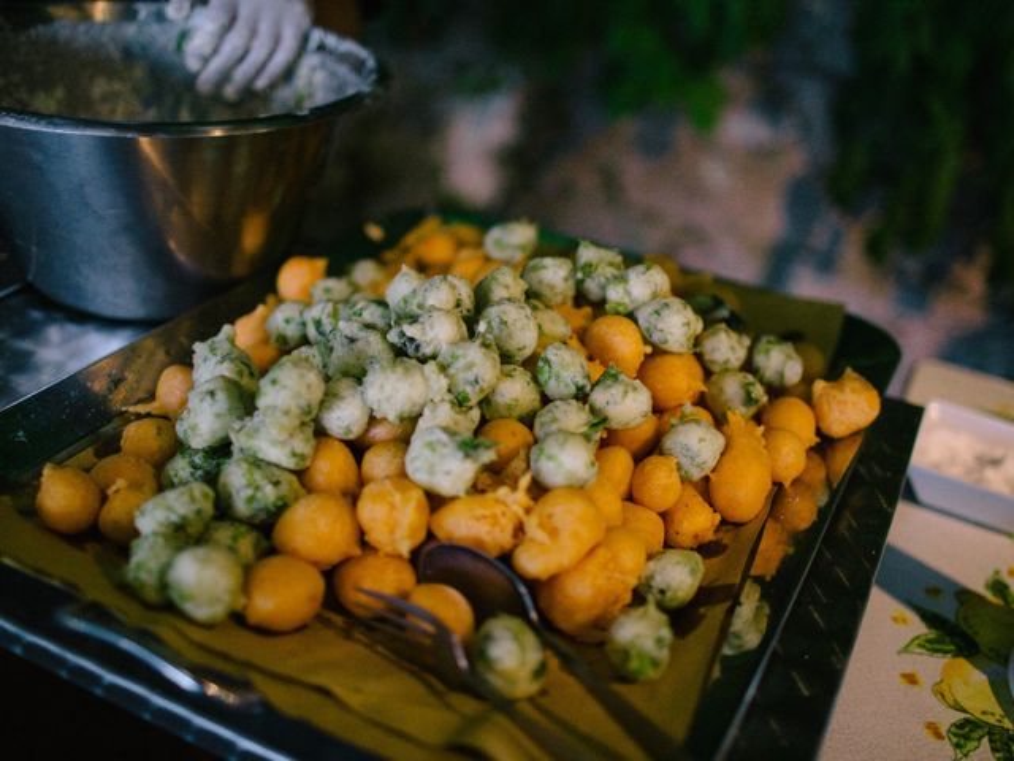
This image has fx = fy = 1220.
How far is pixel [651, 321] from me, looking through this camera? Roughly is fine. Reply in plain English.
I'd estimate 66 centimetres.
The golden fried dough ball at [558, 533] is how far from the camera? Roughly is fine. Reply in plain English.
About 55 centimetres.
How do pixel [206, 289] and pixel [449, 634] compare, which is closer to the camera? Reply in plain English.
Pixel [449, 634].
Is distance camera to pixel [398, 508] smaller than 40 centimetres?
no
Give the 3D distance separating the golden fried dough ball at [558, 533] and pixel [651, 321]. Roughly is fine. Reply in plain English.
Best guess: 16 centimetres.
